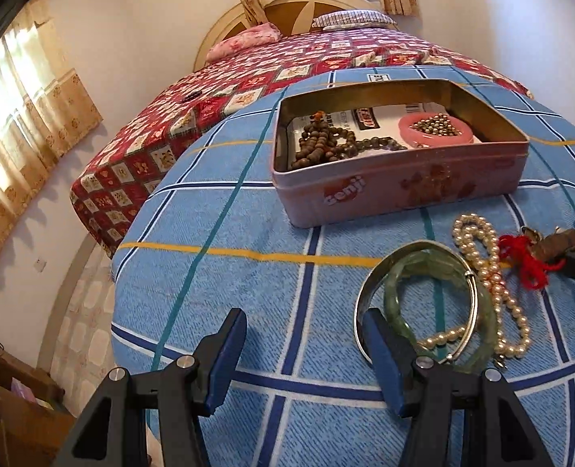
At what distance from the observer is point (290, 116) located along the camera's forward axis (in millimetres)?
258

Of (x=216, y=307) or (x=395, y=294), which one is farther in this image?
(x=216, y=307)

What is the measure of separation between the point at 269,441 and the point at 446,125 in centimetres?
28.1

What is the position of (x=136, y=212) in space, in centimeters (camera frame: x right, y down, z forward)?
(-55.9, -8.5, 79.3)

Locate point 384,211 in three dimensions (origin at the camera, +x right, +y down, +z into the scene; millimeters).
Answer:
(67, -16, 162)

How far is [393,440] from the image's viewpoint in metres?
0.069

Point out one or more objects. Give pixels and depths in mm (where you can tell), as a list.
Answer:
- silver bangle [472,293]
- pink tin [401,188]: 147 mm
- green jade bangle [405,289]
- blue checked cloth [240,293]: 145 mm

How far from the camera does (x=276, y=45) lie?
131.4 centimetres

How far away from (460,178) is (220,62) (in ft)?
6.486

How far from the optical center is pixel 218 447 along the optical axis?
81 mm

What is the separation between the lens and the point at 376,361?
3.37 inches

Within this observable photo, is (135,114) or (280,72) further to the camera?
(135,114)

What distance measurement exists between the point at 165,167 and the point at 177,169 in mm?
406

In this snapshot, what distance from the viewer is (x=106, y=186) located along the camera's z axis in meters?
0.704

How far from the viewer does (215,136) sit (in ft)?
1.016

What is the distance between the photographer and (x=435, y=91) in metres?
0.217

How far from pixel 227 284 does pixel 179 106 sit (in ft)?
2.484

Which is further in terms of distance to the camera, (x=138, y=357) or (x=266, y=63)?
(x=266, y=63)
